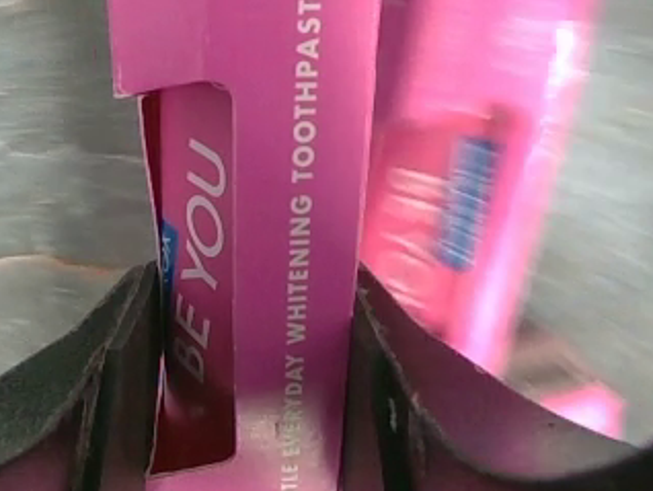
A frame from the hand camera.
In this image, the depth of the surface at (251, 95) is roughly 9.3 cm.
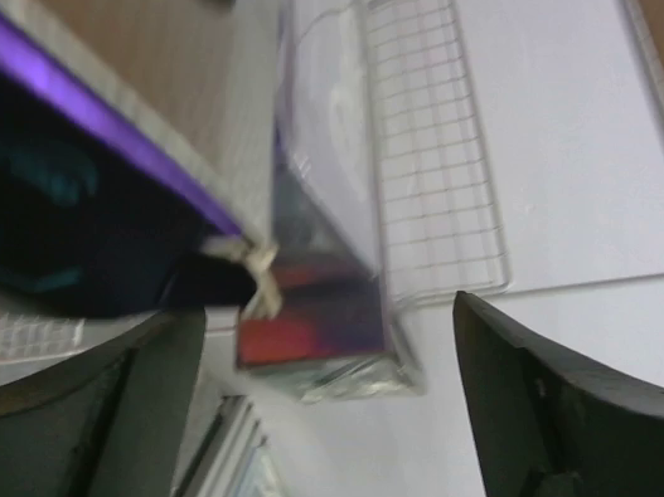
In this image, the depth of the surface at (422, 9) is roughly 28.8 cm.
